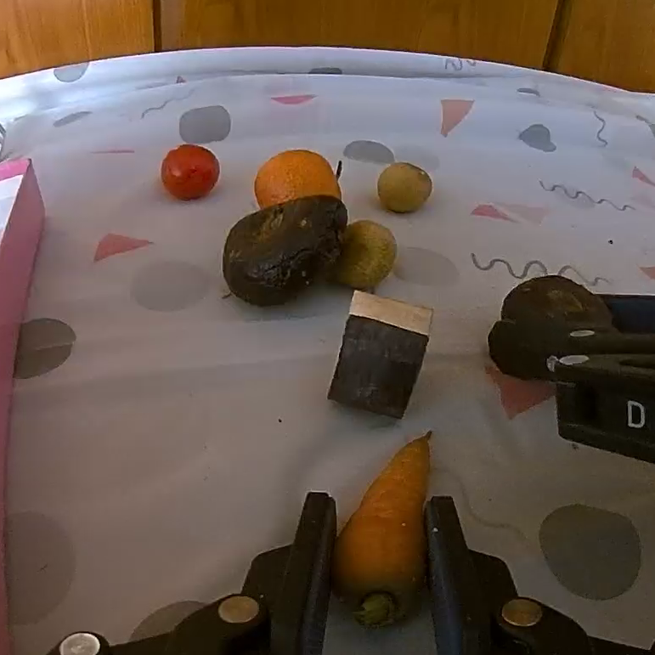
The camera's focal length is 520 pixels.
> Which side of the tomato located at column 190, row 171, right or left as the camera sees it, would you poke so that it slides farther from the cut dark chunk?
right
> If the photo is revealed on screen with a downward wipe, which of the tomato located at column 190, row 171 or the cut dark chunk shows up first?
the tomato
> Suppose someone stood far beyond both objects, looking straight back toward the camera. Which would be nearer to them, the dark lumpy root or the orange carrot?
the dark lumpy root
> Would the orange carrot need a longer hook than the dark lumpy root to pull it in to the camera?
no
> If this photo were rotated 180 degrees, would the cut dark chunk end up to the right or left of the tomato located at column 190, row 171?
left
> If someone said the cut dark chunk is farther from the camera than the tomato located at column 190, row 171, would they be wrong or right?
wrong
